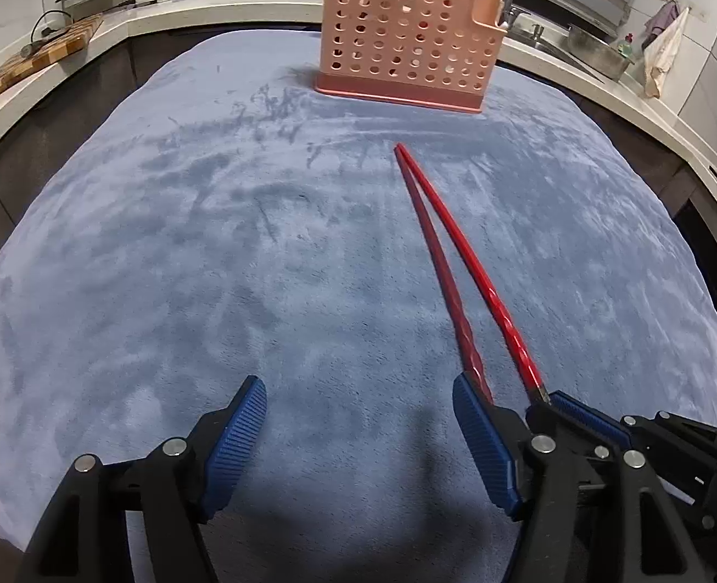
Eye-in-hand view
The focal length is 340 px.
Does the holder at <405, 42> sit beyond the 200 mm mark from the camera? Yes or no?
yes
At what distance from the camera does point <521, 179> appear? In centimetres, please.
25.1 cm
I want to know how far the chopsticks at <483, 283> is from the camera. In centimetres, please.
18.2 cm
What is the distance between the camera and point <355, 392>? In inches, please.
5.6 in
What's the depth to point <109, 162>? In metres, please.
0.201 m
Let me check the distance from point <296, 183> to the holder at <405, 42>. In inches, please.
7.4 in
